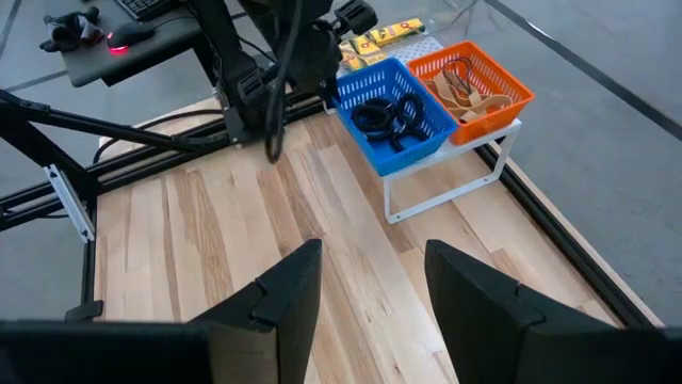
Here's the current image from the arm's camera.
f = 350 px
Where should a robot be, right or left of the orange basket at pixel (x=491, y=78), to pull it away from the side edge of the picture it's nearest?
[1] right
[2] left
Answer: [2]
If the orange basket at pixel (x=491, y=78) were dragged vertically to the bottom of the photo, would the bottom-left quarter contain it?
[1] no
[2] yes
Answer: [1]
